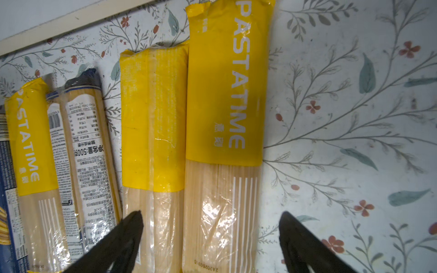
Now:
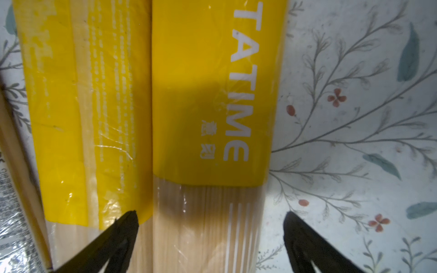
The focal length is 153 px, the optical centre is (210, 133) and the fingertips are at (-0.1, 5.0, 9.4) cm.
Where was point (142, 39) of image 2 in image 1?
[182, 78]
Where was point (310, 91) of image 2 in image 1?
[292, 103]
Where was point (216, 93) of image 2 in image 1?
[222, 106]
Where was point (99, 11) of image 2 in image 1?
[161, 66]
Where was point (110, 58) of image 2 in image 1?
[166, 90]
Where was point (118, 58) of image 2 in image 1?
[169, 90]
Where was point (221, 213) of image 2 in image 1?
[228, 183]
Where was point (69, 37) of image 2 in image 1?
[146, 81]
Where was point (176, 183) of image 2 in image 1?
[199, 161]
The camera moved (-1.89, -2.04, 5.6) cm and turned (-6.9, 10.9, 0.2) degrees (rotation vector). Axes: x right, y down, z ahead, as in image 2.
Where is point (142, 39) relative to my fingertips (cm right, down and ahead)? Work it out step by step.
In image 1: (182, 78)
Lens distortion: small, but non-square pixels can throw off triangulation
Estimated depth ≈ 9.4 cm
Right of the camera ≈ -4.2 cm
Down from the camera ≈ -5.5 cm
Offset = (right, down, depth) - fingertips = (-4.2, -5.5, 9.4) - (-0.1, 5.0, 9.4) = (-4.1, -10.5, 0.0) cm
Would closing now pinch that exact spot? no
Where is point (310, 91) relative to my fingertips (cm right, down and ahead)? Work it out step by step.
In image 1: (292, 103)
Lens distortion: small
Corrected for the turn = (292, 103) rotated by (6.9, -10.9, -0.2) degrees = (259, 86)
Disparity in x = 259 - 310 = -51 px
Pixels from centre = 259 - 210 = 49 px
Depth = (focal length * move right - pixels from centre * move ahead) / disparity = (153 * (-1.89) - 49 * 5.6) / (-51) = (-289.17 - 274.4) / (-51) = -563.57 / (-51) = 11.1 cm
Right of the camera ≈ 7.3 cm
Down from the camera ≈ -2.8 cm
Offset = (right, down, depth) - fingertips = (7.3, -2.8, 11.1) - (-0.1, 5.0, 9.4) = (7.4, -7.8, 1.7) cm
Would closing now pinch that exact spot? no
